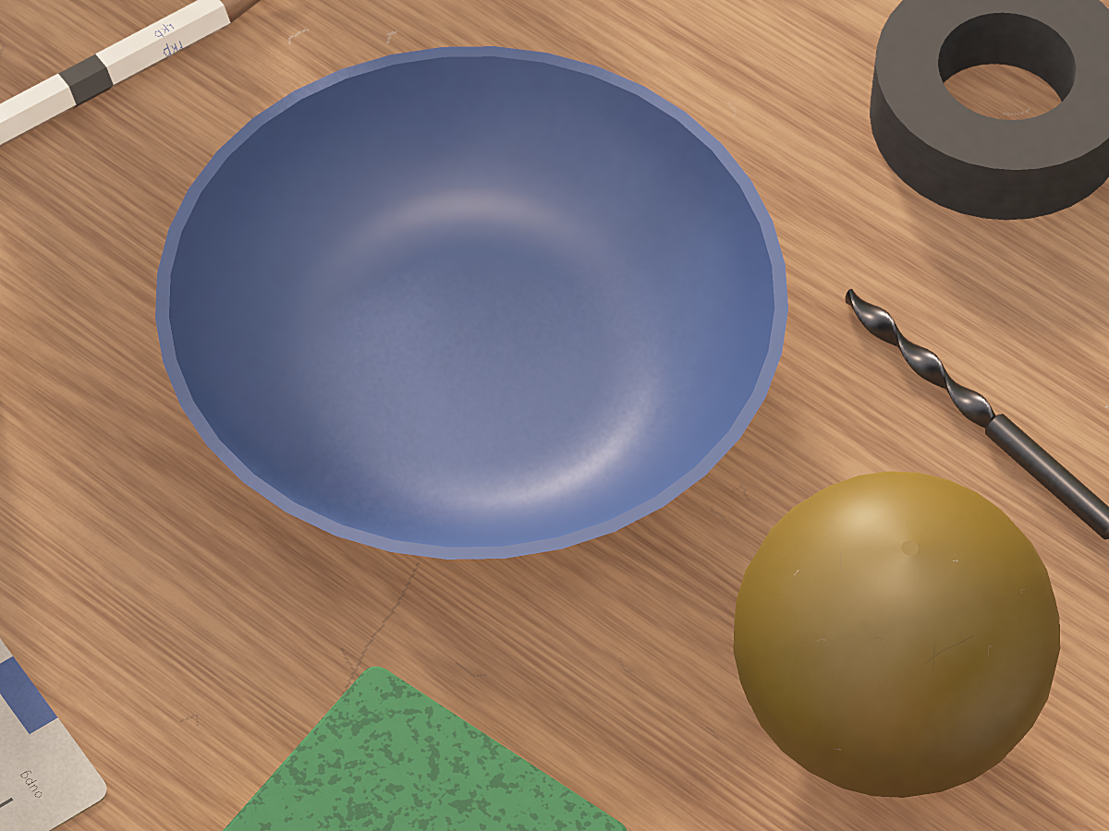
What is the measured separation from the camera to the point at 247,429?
2.731 ft

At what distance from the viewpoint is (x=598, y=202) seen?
876 millimetres

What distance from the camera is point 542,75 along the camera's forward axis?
876 mm

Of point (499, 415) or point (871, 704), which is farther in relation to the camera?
point (499, 415)

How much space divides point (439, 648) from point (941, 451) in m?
0.122

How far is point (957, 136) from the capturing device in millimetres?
875

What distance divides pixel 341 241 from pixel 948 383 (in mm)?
142

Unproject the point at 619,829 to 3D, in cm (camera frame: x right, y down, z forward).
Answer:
(1.3, 8.2, 75.4)

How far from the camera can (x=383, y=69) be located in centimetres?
87.3

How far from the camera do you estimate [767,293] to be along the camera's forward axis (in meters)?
0.841

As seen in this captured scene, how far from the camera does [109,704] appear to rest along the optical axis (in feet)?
2.664

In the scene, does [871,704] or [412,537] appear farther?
[412,537]

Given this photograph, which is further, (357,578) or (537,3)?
(537,3)

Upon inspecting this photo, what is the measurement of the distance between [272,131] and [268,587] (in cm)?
10.8

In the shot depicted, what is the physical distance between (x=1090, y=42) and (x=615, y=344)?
0.444 feet

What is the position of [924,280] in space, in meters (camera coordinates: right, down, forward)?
(0.085, -0.031, 0.876)

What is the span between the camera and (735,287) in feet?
2.794
